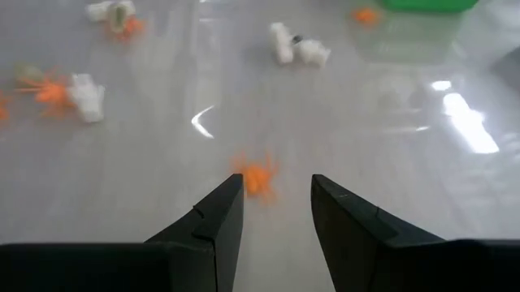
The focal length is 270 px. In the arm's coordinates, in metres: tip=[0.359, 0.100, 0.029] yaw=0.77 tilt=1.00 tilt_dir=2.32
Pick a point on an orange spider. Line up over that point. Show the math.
Orange spider: at (257, 178)
Spot straight below the gripper: (276, 219)
Offset right in the picture ≈ -0.010 m
Offset up in the picture ≈ 0.023 m
Picture right, in the arm's axes = (cos(yaw), sin(yaw)) = (cos(0.77), sin(0.77)) = (0.718, 0.696)
Picture up, in the arm's axes = (-sin(yaw), cos(yaw)) = (-0.696, 0.718)
Move = offset right × picture right + offset up × picture up = -0.010 × (0.718, 0.696) + 0.023 × (-0.696, 0.718) = (-0.023, 0.010) m
Goal = tip + move = (0.359, 0.100) + (-0.023, 0.010) = (0.336, 0.110) m
Length of the move = √((-0.023)² + 0.010²) = 0.025 m
Lined up before the move (within 0.02 m)? 0.025 ≥ 0.02, so no
